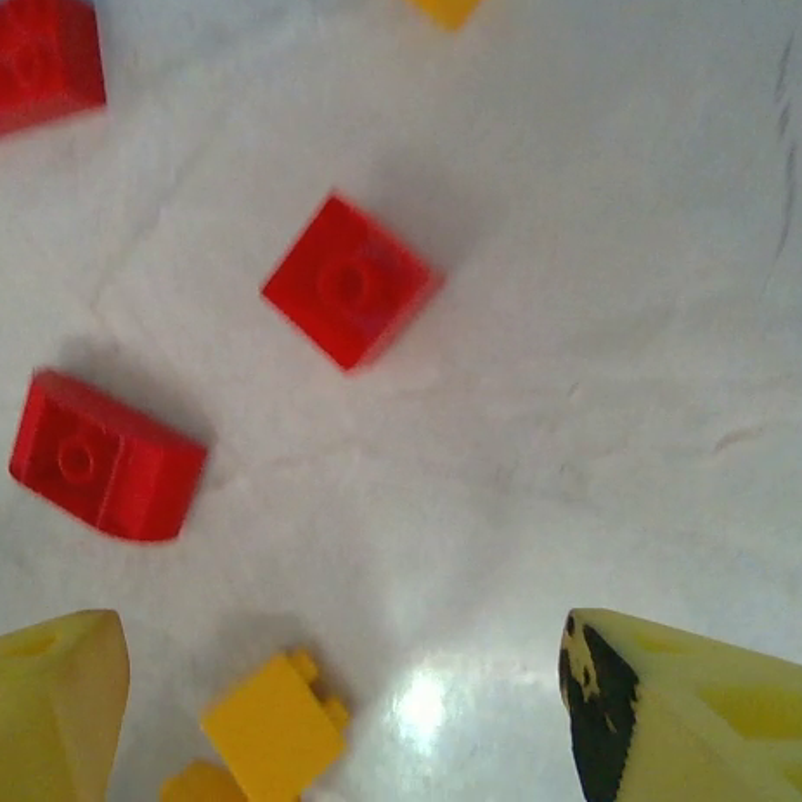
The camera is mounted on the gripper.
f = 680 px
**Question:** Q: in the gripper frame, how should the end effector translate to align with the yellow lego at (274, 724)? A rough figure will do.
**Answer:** 1 inch to the left / 4 inches down

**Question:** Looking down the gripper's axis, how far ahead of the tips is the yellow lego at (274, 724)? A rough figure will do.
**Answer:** 2 inches

